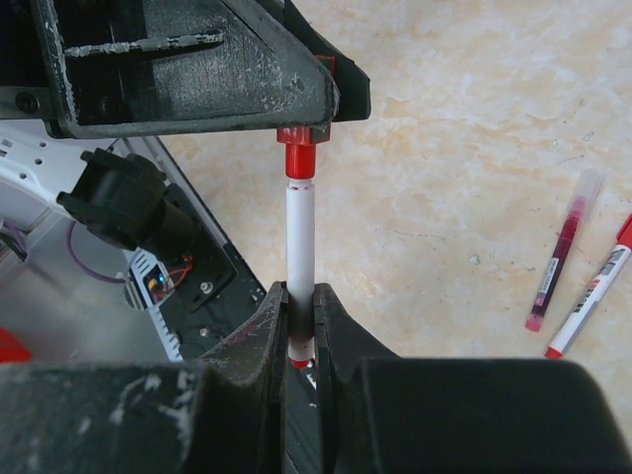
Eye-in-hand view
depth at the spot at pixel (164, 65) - 11 cm
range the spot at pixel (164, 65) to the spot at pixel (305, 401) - 30 cm
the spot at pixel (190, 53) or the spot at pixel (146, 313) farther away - The spot at pixel (146, 313)
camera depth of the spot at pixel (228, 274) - 43 cm
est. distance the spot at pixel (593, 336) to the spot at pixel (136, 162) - 42 cm
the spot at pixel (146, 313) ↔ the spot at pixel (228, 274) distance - 12 cm
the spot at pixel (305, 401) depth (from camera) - 34 cm
